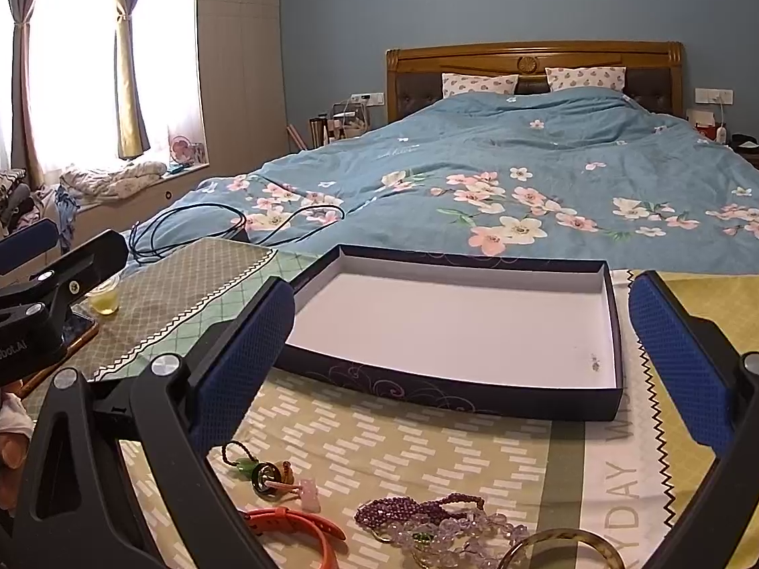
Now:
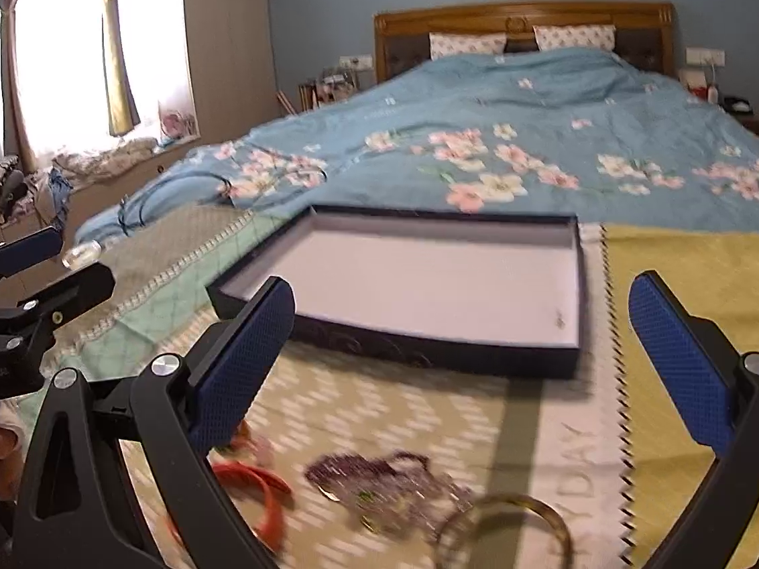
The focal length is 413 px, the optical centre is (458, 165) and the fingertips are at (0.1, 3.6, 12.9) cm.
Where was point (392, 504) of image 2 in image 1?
[448, 544]
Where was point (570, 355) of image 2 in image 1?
[610, 399]
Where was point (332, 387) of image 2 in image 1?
[376, 431]
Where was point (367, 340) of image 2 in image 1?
[408, 385]
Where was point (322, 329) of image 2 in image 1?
[361, 373]
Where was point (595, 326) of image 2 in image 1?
[629, 369]
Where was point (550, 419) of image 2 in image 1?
[594, 459]
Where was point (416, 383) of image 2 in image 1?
[460, 427]
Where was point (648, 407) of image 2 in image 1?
[678, 439]
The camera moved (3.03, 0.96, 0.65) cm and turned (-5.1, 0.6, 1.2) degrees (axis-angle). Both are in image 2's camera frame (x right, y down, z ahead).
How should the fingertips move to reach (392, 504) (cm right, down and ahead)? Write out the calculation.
Match in image 1: (448, 544)
Lens distortion: too large to triangulate
Depth ≈ 15.6 cm
Right of the camera ≈ -3.4 cm
Down from the camera ≈ 17.4 cm
From the fingertips = (right, down, depth) - fingertips = (-3.4, 17.4, 15.6) - (0.1, 3.6, 12.9) = (-3.5, 13.8, 2.7) cm
Would the fingertips close on that exact spot? no
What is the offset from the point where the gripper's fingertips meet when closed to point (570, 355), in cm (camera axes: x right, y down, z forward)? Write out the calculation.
Match in image 1: (610, 399)
Lens distortion: too large to triangulate
Depth ≈ 22.6 cm
Right of the camera ≈ 6.8 cm
Down from the camera ≈ 11.6 cm
From the fingertips = (right, down, depth) - fingertips = (6.8, 11.6, 22.6) - (0.1, 3.6, 12.9) = (6.7, 8.0, 9.7) cm
Would the fingertips close on that exact spot? no
